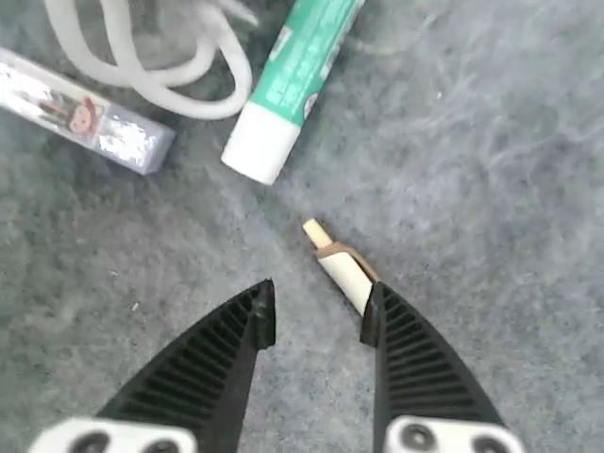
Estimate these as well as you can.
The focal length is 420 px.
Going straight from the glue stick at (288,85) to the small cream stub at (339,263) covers 0.064 m.
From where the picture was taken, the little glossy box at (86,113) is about 0.139 m away.
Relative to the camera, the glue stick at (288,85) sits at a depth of 0.134 m.
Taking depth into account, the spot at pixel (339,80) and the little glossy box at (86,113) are 0.085 m apart.
